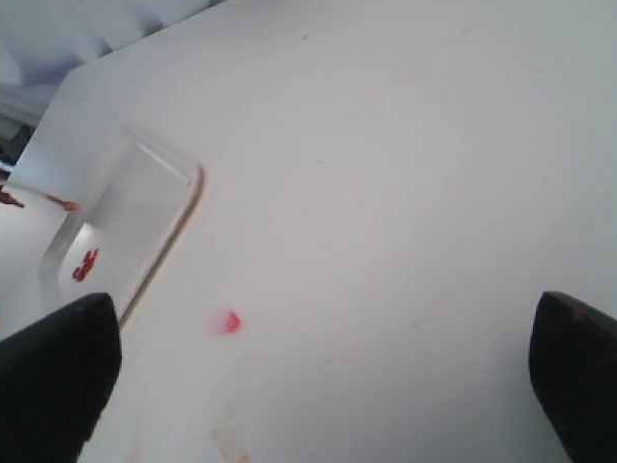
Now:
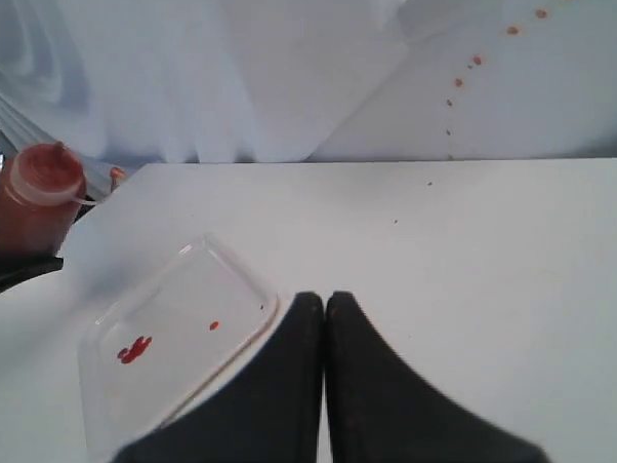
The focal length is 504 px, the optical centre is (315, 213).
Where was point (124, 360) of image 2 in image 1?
[78, 279]
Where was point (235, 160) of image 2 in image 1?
[143, 34]
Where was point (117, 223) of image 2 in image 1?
[54, 144]
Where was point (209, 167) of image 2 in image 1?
[124, 54]
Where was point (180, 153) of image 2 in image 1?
[94, 48]
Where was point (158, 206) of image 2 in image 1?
[85, 113]
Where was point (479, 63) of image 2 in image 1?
out of view
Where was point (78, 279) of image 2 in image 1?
[31, 212]
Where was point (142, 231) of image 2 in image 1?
[76, 144]
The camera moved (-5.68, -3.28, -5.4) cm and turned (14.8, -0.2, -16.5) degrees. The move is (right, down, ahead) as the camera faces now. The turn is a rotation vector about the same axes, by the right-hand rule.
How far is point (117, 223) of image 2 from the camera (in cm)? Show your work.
In image 1: (54, 144)
Lens distortion: small
Without the rotation = (54, 144) rotated by (-14.8, 0.2, 16.5) degrees = (73, 203)
Shift in x = 73 - 117 = -44 px
Pixels from centre = 73 - 315 = -242 px
Depth = (focal length * move right - pixels from centre * move ahead) / shift = (504 * (-5.68) - (-242) * (-5.4)) / (-44) = (-2862.72 - 1306.8) / (-44) = -4169.52 / (-44) = 94.8 cm
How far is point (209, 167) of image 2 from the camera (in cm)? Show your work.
In image 1: (124, 54)
Lens distortion: small
Without the rotation = (124, 54) rotated by (-14.8, 0.2, 16.5) degrees = (169, 144)
Shift in x = 169 - 209 = -40 px
Pixels from centre = 169 - 315 = -146 px
Depth = (focal length * move right - pixels from centre * move ahead) / shift = (504 * (-5.68) - (-146) * (-5.4)) / (-40) = (-2862.72 - 788.4) / (-40) = -3651.12 / (-40) = 91.3 cm
